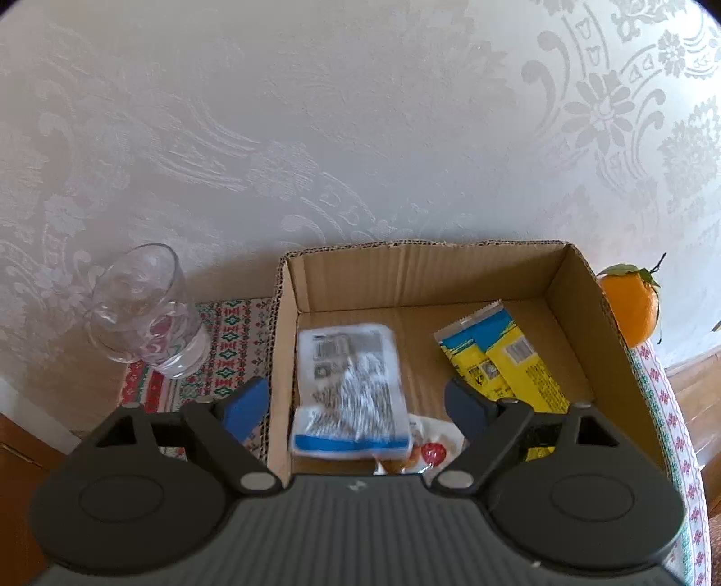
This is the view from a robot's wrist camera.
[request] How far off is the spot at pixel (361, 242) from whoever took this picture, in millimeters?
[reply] Roughly 265 millimetres
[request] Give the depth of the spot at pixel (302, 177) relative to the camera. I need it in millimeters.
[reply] Roughly 217 millimetres
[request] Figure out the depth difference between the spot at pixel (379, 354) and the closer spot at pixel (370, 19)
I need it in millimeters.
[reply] Roughly 110 millimetres
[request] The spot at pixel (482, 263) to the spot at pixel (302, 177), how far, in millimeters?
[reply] Roughly 154 millimetres
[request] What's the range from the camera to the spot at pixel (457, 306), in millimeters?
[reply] Roughly 290 millimetres
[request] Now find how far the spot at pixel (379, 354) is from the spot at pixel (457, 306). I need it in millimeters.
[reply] Roughly 91 millimetres
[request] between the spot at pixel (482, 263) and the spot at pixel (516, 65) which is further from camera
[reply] The spot at pixel (482, 263)
